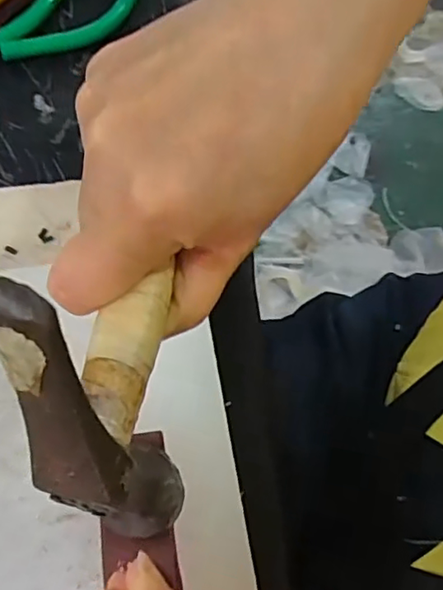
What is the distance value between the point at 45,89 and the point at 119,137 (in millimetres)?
228

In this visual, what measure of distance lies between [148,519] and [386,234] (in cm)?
108.7

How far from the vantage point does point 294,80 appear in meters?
0.17

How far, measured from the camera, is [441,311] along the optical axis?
35.9 cm

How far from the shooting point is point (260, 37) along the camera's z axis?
0.574 ft

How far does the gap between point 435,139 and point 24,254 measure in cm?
120.5

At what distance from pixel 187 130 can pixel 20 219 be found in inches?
6.34

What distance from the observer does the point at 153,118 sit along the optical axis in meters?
0.17

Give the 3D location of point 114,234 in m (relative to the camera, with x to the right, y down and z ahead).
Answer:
(-0.030, -0.016, 0.166)

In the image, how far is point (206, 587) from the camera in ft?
0.73

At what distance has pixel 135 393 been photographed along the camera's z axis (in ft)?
0.55

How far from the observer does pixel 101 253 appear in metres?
0.17

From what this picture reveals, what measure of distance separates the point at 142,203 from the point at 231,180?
0.086 ft

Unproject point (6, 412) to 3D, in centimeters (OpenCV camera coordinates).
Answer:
(-8.9, 4.9, 23.6)

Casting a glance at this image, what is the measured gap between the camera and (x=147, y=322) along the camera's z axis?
0.17 meters

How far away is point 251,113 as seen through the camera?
16.9 centimetres

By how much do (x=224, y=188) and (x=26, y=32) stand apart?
26.6 centimetres

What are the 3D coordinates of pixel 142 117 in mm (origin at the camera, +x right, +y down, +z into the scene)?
(-22, -48, 166)
